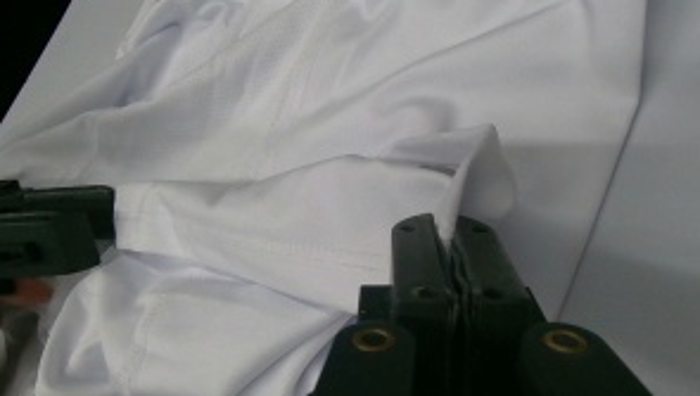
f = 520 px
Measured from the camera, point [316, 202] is sixteen centimetres away.
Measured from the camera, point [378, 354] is seven centimetres away.
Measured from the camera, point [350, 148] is nineteen centimetres away.
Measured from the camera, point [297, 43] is twenty-five centimetres away.
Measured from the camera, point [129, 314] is twenty-one centimetres away.
